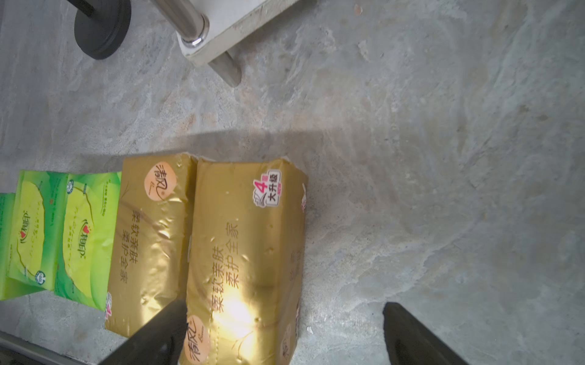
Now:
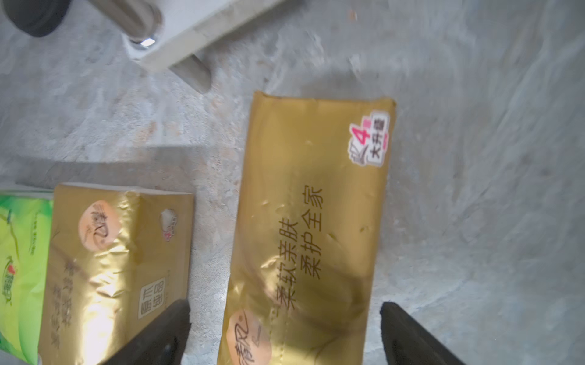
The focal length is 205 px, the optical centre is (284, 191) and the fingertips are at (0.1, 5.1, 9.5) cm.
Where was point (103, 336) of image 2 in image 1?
[162, 272]
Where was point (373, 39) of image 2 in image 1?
[377, 26]
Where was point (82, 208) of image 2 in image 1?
[146, 169]
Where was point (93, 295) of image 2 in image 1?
[156, 236]
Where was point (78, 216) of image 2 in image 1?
[144, 176]
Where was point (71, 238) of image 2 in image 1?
[138, 193]
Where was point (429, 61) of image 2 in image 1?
[427, 37]
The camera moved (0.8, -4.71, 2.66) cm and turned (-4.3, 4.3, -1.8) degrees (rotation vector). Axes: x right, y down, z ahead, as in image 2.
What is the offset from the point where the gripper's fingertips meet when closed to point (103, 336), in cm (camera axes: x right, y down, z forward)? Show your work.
In image 1: (162, 272)
Lens distortion: small
With the camera's turn undone = (162, 272) rotated by (4.3, -4.3, 1.8) degrees = (141, 254)
Parallax in y = 254 - 336 = -82 px
Pixels from centre = 254 - 191 = 63 px
Depth = (focal length * move down - pixels from centre * move ahead) / parallax = (205 * (-4.71) - 63 * 2.66) / (-82) = (-965.55 - 167.58) / (-82) = -1133.13 / (-82) = 13.8 cm
Right of the camera: about -12.2 cm
Down from the camera: about 9.1 cm
Offset = (right, down, depth) - fingertips = (-12.2, 9.1, 13.8) - (0.1, 5.1, 9.5) = (-12.3, 4.0, 4.3) cm
If I closed now, would that point be between the fingertips? no
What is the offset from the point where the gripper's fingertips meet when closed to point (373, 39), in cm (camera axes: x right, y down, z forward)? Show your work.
In image 1: (377, 26)
Lens distortion: small, but non-square pixels can throw off triangulation
Estimated depth: about 17.1 cm
Right of the camera: about 7.4 cm
Down from the camera: about -11.9 cm
Offset = (right, down, depth) - fingertips = (7.4, -11.9, 17.1) - (0.1, 5.1, 9.5) = (7.3, -17.0, 7.6) cm
If I closed now, would that point be between the fingertips? no
